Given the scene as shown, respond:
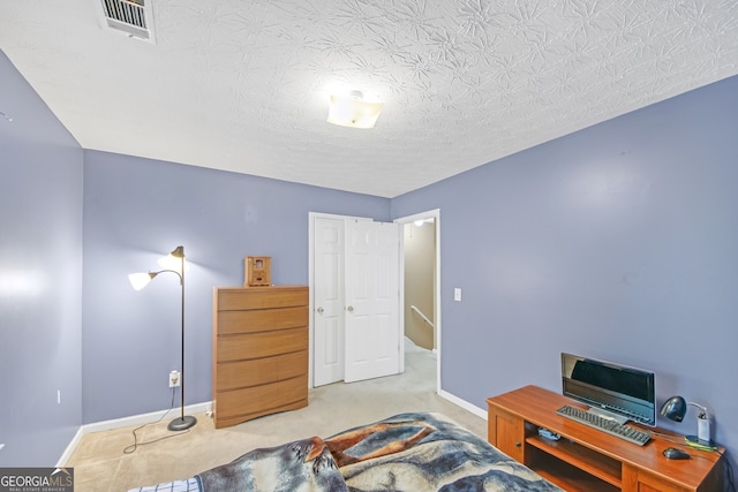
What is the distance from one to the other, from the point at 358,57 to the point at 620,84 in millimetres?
1463

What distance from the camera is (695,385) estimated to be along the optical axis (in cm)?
175

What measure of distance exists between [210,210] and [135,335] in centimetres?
134

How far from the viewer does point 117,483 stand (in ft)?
6.75

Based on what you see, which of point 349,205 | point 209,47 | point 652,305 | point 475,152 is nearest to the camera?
point 209,47

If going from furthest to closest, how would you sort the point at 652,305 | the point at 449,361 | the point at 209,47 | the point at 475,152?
1. the point at 449,361
2. the point at 475,152
3. the point at 652,305
4. the point at 209,47

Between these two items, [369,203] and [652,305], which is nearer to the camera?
[652,305]

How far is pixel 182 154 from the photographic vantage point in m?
2.88

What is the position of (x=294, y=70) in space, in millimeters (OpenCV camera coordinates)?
(-385, -906, 1632)

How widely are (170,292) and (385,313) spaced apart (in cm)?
250

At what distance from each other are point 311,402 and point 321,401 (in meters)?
0.10

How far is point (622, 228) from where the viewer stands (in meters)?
2.08

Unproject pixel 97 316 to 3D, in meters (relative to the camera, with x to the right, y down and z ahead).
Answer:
(-2.36, 0.61, 2.74)

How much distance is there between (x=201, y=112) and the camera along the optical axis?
2.07 m

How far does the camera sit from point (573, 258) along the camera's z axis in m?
2.35

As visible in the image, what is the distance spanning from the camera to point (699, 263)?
176 centimetres

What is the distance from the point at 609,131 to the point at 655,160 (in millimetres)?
356

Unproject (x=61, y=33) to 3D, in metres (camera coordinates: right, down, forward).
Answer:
(-1.33, -0.92, 1.37)

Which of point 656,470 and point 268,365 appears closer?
point 656,470

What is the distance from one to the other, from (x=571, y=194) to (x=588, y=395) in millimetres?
1414

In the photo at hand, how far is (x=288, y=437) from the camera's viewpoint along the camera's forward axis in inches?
104

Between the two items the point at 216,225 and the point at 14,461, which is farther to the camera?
the point at 216,225

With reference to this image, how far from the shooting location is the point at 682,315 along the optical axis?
5.95 feet
